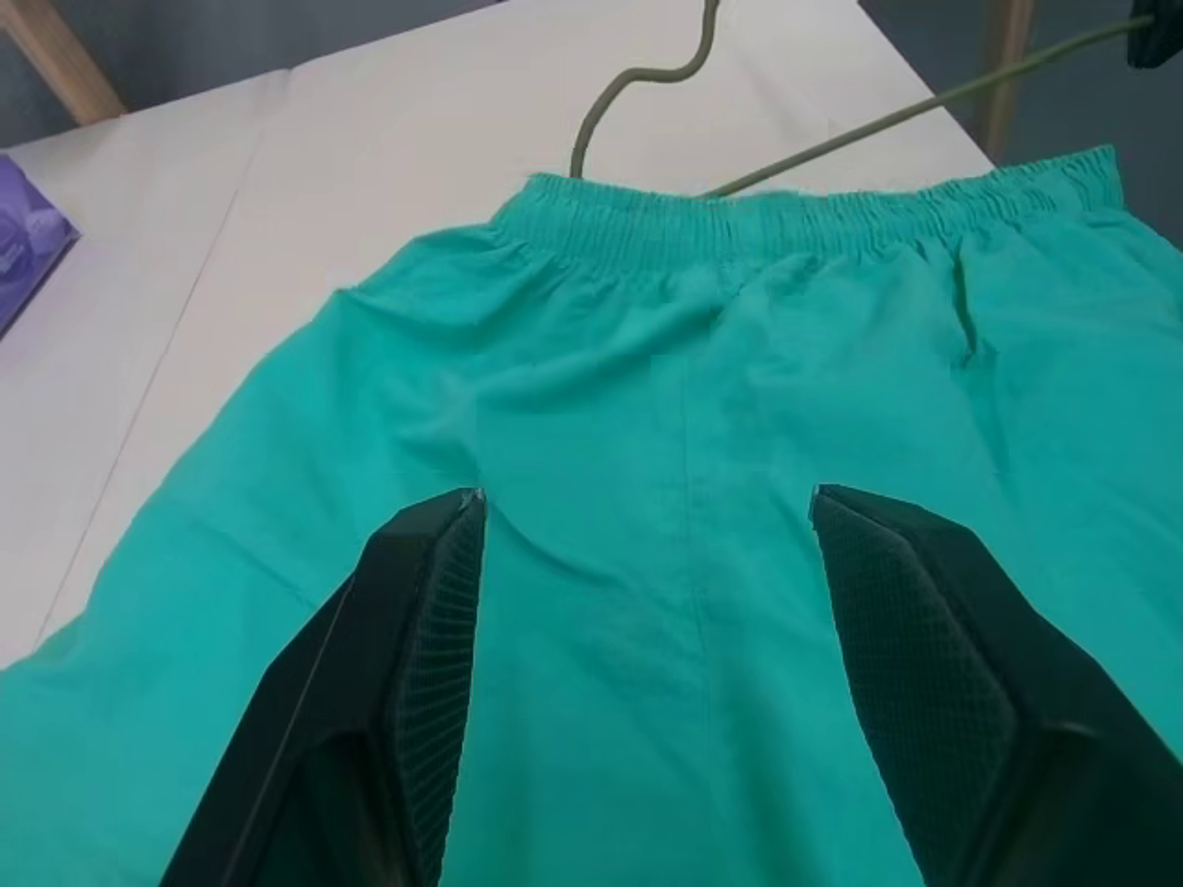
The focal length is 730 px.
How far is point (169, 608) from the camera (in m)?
0.218
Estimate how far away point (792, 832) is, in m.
0.141
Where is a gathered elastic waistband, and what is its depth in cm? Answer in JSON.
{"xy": [573, 217], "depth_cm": 28.1}
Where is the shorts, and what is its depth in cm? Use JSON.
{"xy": [647, 368], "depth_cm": 23.9}
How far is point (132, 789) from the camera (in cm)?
19.0
